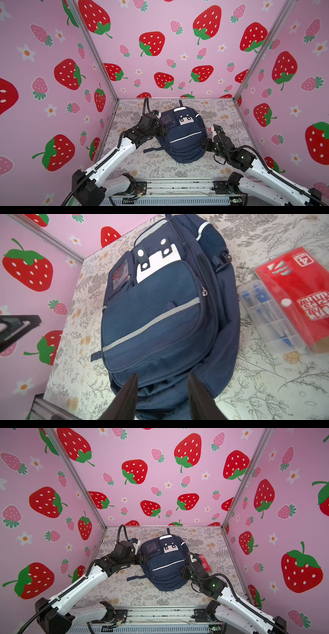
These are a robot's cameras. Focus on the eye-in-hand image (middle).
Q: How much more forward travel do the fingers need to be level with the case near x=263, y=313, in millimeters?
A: 125 millimeters
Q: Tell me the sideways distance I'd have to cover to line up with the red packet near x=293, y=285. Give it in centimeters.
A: right by 23.3 centimeters
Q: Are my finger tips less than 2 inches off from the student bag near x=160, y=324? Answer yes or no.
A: no
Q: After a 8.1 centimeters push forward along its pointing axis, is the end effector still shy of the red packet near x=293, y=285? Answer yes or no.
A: yes
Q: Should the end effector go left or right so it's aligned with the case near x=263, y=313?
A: right
